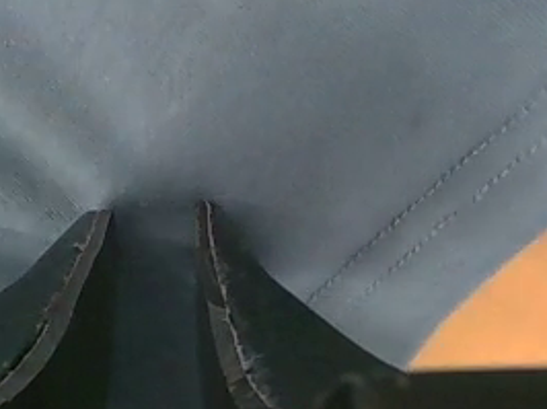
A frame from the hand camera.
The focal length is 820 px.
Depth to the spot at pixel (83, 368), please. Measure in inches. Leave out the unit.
4.7

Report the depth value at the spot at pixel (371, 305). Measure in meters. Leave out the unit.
0.155

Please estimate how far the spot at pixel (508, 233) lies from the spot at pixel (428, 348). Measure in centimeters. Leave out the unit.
3.4

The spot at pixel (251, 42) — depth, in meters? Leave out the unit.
0.125

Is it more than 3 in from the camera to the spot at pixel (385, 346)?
yes

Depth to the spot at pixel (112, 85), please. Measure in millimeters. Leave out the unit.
129

